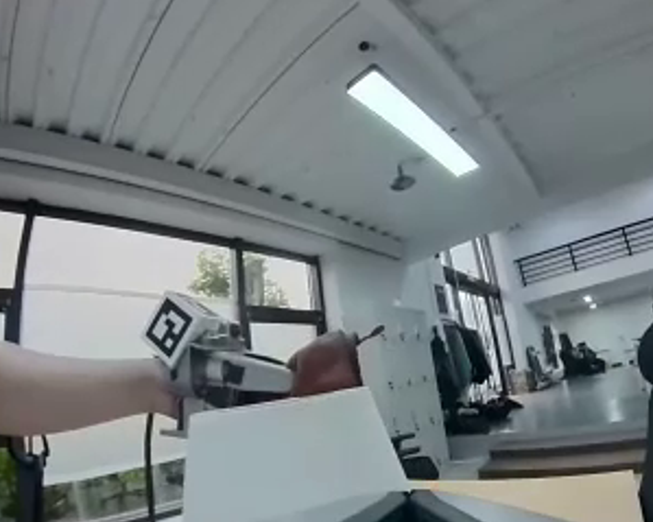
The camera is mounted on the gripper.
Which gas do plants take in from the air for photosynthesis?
Carbon dioxide

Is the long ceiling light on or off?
The long ceiling light is on.

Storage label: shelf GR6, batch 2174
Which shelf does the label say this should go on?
GR6

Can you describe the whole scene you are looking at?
An arm reaches in from the left with a handheld device that has a black-and-white square marker on it, next to a reddish-brown object. Around it is a bright room with a white ribbed ceiling, large dark-framed windows and a white panel in the foreground. Further back on the right are hanging clothes and an upper level with a black railing.

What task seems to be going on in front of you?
Handling a reddish-brown object with a gripper

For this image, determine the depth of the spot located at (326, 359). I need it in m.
0.33 meters

